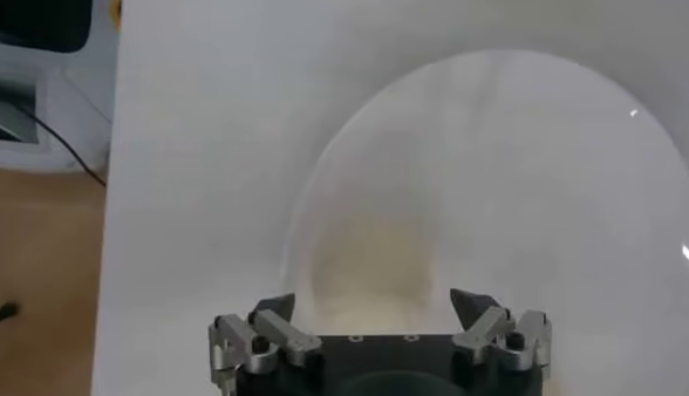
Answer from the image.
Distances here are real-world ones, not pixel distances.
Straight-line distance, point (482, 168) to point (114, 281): 0.259 m.
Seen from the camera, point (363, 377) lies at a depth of 0.139 m.
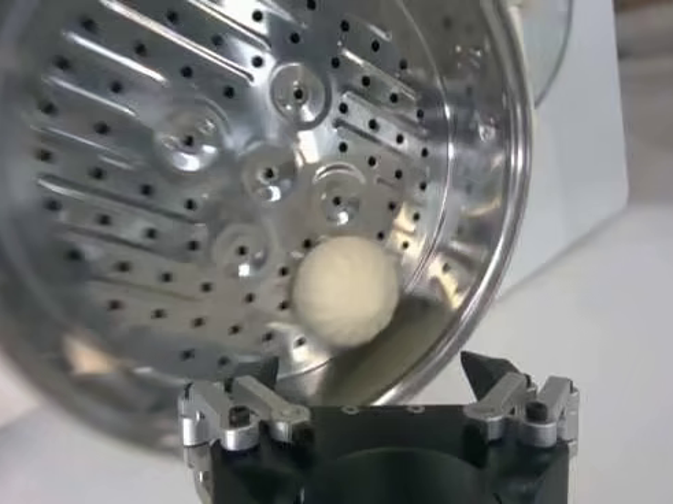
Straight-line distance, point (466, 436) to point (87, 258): 0.214 m.
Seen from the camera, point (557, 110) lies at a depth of 0.589 m.
